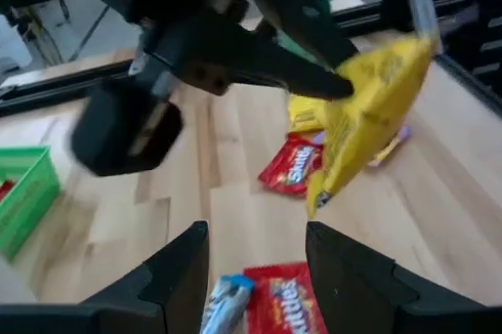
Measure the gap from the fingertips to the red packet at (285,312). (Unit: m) 0.160 metres
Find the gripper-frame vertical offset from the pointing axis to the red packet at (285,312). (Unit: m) down by 0.122 metres
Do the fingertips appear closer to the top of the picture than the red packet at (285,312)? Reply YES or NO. YES
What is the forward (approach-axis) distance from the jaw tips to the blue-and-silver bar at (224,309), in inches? 3.9 inches
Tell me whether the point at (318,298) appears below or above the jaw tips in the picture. below
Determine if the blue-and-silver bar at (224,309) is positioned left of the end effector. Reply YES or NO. YES
